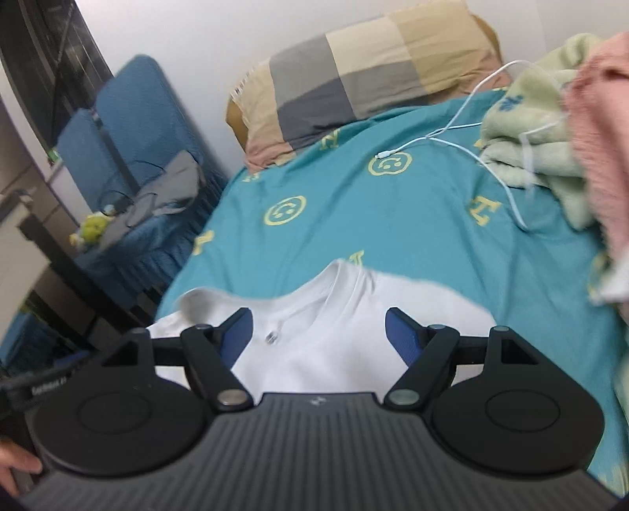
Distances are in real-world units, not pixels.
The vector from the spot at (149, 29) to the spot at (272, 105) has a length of 25 inches.
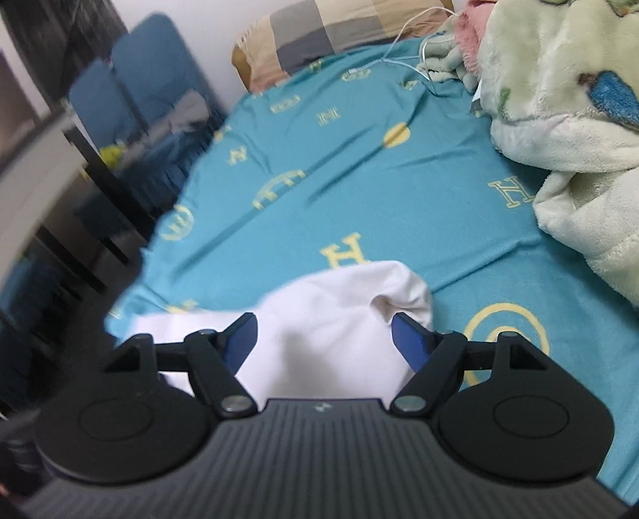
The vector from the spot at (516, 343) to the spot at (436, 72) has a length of 25 inches.
